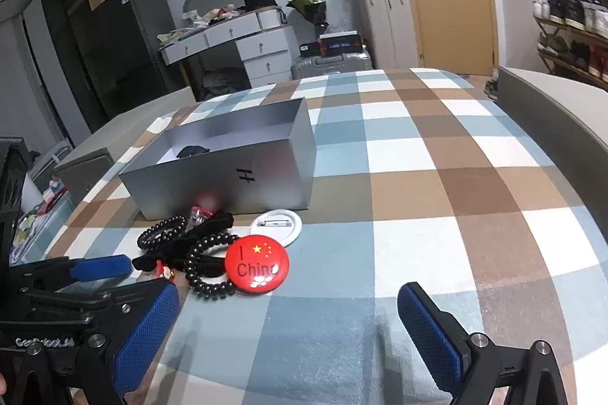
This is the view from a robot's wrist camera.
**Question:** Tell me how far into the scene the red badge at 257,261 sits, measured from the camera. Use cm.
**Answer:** That's 16.5 cm.

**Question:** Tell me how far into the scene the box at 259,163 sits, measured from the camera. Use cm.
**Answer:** That's 18.7 cm.

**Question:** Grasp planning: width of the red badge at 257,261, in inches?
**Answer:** It measures about 1.6 in.

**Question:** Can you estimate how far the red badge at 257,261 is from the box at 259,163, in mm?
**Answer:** About 70 mm, straight-line.

